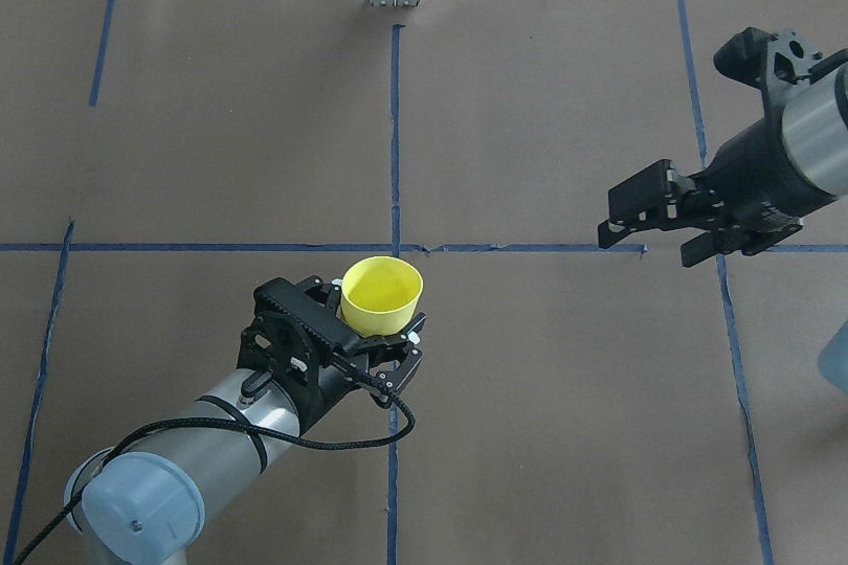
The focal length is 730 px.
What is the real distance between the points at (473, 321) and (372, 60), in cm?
40.0
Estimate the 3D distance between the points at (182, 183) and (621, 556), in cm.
68.3
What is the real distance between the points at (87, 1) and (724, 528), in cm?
106.9
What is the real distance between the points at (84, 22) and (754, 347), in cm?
97.9
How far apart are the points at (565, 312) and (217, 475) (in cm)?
49.3
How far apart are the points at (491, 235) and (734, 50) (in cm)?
41.2
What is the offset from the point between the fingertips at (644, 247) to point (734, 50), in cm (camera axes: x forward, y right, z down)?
-12.4, 2.4, -12.5
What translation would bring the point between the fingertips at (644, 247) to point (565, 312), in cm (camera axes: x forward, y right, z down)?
22.4, -2.2, 5.0
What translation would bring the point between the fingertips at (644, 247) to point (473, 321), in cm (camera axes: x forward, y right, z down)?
22.1, -13.1, 6.1
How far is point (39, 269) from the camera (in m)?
0.889
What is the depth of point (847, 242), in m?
0.900
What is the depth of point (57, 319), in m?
0.857
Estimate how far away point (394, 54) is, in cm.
99.9
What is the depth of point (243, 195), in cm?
92.6
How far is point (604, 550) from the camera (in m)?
0.771
